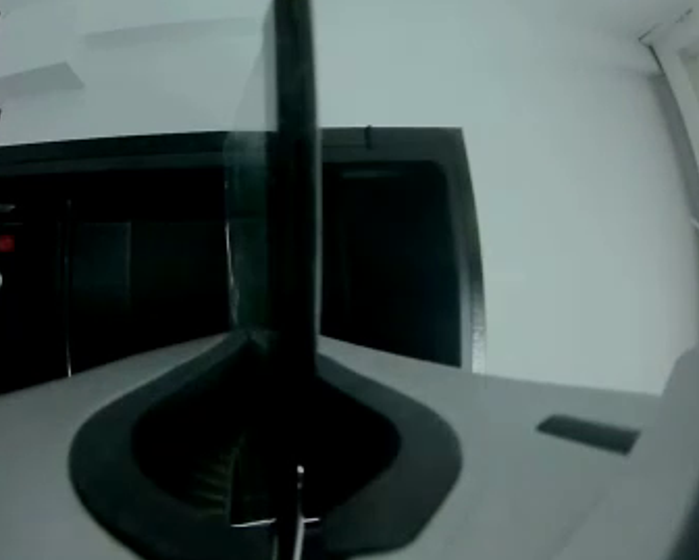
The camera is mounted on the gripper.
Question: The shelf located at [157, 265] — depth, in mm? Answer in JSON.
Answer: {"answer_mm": 497}

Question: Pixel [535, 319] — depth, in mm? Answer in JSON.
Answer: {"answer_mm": 872}

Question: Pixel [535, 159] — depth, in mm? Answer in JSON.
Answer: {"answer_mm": 865}

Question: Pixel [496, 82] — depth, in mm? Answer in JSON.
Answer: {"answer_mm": 816}

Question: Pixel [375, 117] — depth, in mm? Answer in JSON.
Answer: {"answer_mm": 703}

